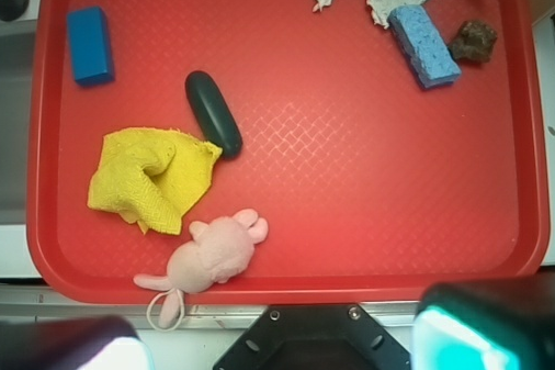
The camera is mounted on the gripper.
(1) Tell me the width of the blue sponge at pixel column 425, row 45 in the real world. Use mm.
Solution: 32 mm
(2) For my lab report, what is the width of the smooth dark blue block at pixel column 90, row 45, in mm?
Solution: 34 mm
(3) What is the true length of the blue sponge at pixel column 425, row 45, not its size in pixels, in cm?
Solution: 8 cm
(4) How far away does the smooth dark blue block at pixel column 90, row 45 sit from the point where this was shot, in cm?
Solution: 29 cm
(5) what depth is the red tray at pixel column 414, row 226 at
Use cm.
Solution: 29 cm
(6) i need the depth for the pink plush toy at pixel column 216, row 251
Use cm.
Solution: 26 cm
